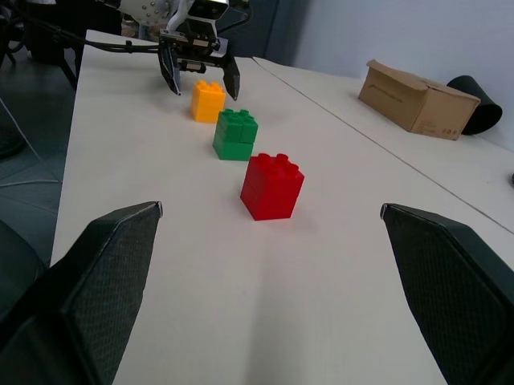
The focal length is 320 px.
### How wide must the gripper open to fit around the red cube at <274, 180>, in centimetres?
4.1 centimetres.

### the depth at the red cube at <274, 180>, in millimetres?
218 millimetres.

